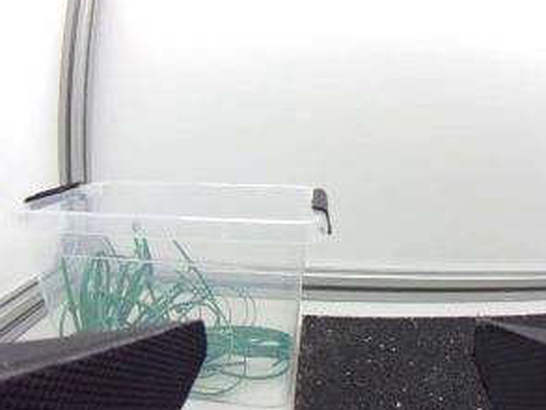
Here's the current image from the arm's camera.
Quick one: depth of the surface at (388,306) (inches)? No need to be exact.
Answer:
~23 inches
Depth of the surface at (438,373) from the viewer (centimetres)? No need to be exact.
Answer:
~37 centimetres
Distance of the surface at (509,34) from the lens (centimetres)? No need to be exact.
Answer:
~54 centimetres
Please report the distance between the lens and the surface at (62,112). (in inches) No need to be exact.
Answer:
~23 inches
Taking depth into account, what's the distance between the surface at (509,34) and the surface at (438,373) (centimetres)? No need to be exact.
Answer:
~51 centimetres
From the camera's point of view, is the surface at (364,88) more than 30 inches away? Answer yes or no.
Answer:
No
